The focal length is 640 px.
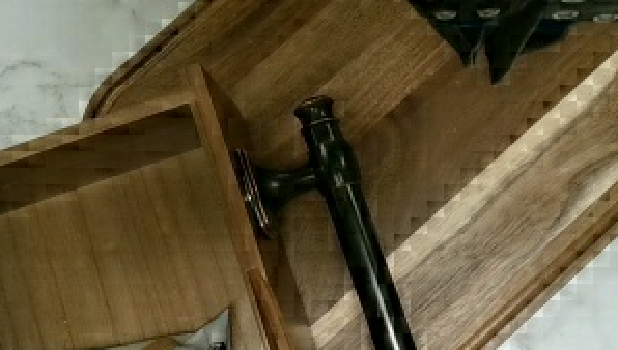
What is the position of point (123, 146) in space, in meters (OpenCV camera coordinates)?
(-0.109, -0.017, 0.387)

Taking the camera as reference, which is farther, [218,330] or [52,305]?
[52,305]

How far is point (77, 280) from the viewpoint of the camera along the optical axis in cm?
42.7

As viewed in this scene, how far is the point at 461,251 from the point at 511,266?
0.110ft

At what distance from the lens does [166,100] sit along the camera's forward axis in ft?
1.161

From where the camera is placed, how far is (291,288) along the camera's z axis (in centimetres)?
39.3

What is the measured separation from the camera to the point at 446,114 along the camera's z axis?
427mm

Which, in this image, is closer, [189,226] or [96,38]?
[189,226]

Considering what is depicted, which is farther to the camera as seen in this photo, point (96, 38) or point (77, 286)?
point (96, 38)

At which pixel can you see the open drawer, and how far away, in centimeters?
[90, 247], 43.0 centimeters

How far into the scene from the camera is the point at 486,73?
426 millimetres

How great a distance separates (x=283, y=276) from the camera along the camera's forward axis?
0.380 m

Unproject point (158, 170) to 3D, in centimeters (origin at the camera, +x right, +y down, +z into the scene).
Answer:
(-9.9, -0.3, 43.2)

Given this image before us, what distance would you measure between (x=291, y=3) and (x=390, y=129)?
0.115 metres

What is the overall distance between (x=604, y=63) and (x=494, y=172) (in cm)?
10.5

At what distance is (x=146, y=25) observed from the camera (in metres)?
0.474

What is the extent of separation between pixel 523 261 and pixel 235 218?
19.6 centimetres

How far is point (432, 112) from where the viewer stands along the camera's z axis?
429 mm
